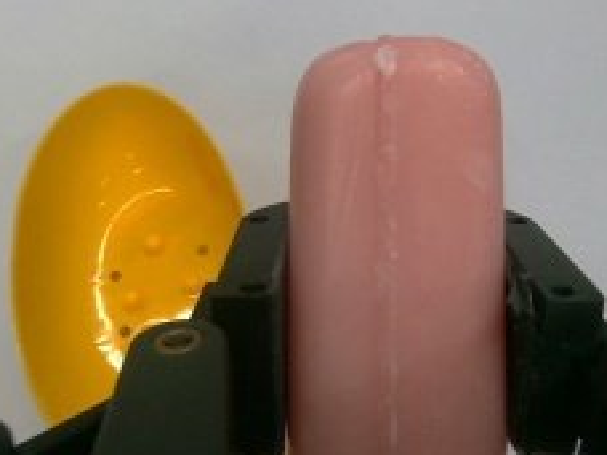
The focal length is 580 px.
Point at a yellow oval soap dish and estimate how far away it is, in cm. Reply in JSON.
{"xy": [123, 246], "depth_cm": 20.1}
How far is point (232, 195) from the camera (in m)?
0.194
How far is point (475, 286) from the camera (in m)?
0.078
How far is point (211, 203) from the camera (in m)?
0.202
